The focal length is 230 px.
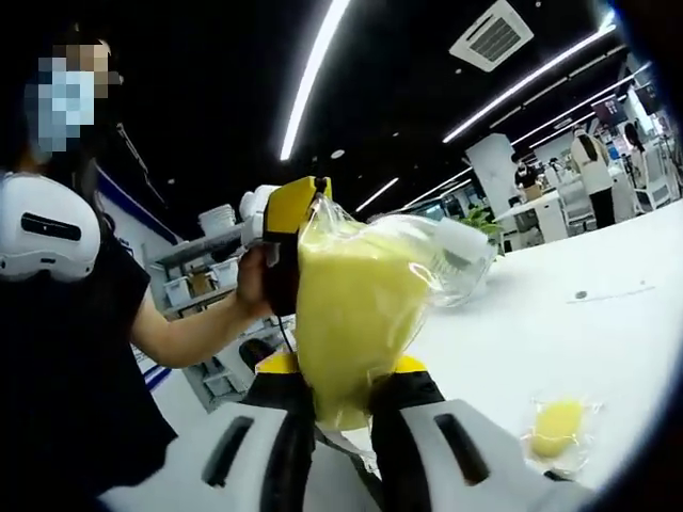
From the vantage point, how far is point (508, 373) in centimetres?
29.5

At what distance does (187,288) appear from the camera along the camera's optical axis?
1.802 m

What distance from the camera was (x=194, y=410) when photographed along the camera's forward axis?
1.389 m

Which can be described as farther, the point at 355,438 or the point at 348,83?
the point at 348,83

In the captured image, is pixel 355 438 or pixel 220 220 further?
pixel 220 220

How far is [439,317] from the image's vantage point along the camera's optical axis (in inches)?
28.86

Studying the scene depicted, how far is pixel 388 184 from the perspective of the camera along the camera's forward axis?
17.787ft

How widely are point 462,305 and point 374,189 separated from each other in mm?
5256

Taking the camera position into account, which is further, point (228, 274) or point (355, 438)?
point (228, 274)

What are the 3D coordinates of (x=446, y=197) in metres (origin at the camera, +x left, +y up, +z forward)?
(-2.763, 1.449, 5.462)

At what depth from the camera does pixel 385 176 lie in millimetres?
5319

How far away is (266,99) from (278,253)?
8.272ft

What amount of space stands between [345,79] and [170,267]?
3087 mm

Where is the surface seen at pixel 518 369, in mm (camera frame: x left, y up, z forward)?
(-334, -225, 287)

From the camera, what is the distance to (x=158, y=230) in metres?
2.474

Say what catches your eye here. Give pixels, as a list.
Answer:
- clear bag (448,251)
- bagged yellow silicone block (358,309)
- desk (576,331)

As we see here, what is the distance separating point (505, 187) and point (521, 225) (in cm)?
231.8

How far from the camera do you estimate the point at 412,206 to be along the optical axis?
572.0 centimetres
